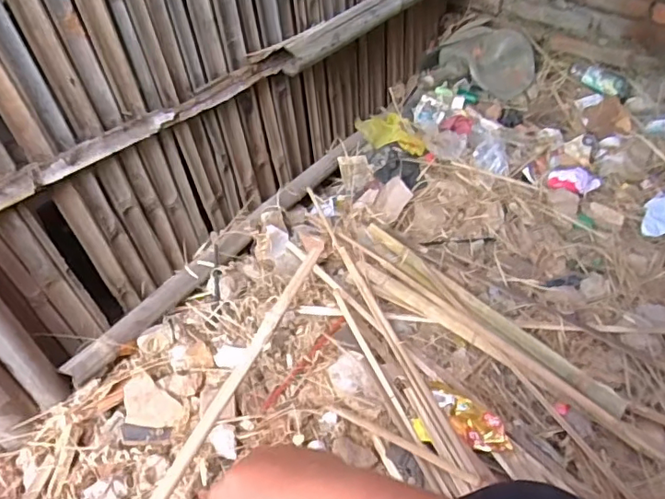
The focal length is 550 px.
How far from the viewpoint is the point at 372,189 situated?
1267 mm

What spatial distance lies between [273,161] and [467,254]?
45.1 cm

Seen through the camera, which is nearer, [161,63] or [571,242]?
[161,63]

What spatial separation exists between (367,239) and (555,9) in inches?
35.38

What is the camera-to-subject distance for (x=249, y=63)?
101.3 cm

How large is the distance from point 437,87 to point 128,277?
3.196ft

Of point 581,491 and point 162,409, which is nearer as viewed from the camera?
point 581,491

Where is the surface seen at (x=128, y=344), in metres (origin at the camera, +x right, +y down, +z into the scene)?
(-0.342, 0.160, 0.925)

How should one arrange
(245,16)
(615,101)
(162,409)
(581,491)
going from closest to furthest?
(581,491)
(162,409)
(245,16)
(615,101)

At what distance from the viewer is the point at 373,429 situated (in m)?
0.860

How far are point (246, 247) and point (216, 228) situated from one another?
0.069 metres

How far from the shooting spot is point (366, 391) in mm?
898

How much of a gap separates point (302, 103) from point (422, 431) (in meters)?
0.725

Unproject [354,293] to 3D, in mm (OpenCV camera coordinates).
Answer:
(41, 83, 1052)

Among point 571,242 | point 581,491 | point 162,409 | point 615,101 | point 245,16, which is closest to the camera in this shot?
point 581,491

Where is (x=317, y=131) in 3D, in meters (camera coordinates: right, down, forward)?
(-0.035, -0.275, 1.279)

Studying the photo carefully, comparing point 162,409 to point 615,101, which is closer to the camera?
point 162,409

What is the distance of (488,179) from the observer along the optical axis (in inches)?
49.21

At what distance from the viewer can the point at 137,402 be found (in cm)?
86.5

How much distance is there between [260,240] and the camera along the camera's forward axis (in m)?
1.104

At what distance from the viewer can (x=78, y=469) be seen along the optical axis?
2.659 ft

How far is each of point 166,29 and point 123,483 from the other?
695mm

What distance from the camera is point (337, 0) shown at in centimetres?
118.0
